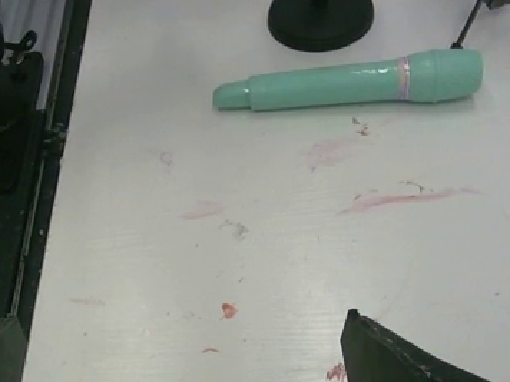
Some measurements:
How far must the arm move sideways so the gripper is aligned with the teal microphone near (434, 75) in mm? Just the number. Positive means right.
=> +207
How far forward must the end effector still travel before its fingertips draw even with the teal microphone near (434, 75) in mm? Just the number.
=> 347
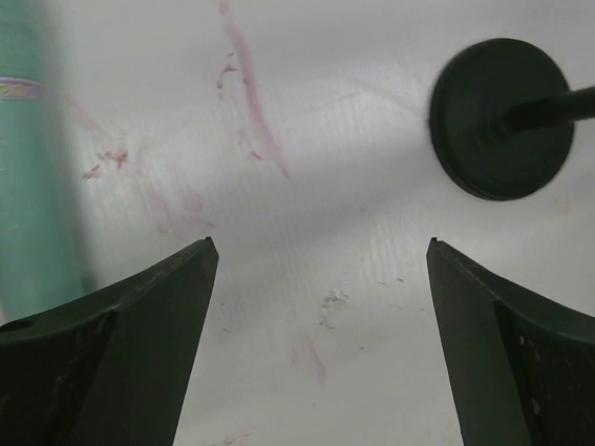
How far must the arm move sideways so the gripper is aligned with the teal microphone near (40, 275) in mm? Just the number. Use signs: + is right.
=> -131
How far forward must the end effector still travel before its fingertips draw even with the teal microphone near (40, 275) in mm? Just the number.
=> 12
